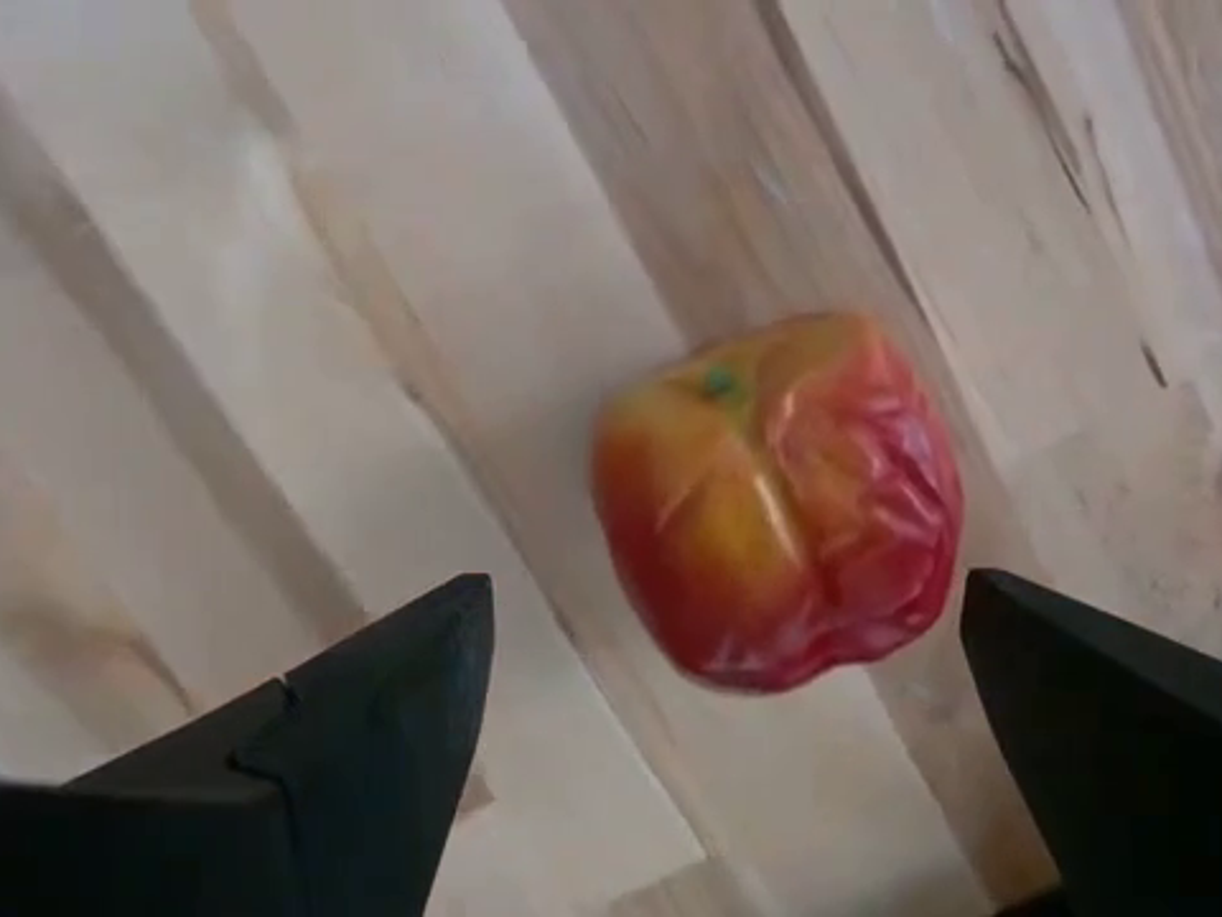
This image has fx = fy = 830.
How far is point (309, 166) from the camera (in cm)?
15.7
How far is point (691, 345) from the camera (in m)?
0.168
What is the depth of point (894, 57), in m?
0.155
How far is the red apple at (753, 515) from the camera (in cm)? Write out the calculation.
Real size ≈ 5.5 cm
Opposite edges: (613, 564), (951, 448)
Size in the image = √((951 − 613)² + (564 − 448)²) = 357 px
Distance = focal length × real size / size in the image = 830 × 5.5 / 357 = 12.8 cm
